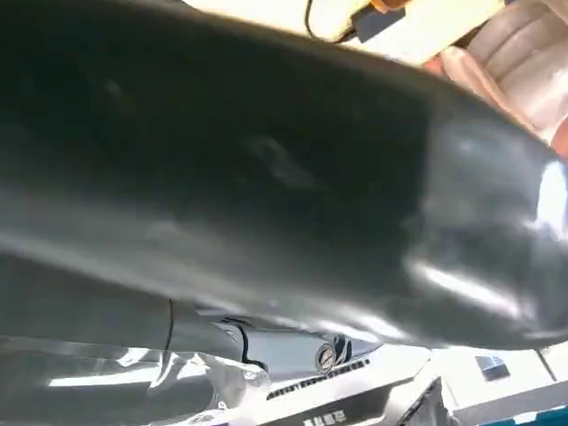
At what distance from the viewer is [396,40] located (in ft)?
1.963

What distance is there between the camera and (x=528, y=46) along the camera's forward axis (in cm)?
83.5

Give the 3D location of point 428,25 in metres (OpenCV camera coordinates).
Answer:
(0.221, -0.288, 0.596)

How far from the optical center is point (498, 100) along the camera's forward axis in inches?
34.27

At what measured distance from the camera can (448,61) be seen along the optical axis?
908mm

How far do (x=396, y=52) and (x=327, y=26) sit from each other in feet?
0.567

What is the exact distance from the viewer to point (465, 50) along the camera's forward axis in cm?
90.9

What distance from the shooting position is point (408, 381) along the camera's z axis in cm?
455.7

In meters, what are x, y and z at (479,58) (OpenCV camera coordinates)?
(0.454, -0.358, 0.898)

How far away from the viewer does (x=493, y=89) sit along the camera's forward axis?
0.879m

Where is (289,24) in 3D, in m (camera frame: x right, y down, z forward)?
(0.007, -0.231, 0.480)

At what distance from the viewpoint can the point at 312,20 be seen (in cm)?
49.0

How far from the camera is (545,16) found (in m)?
0.809
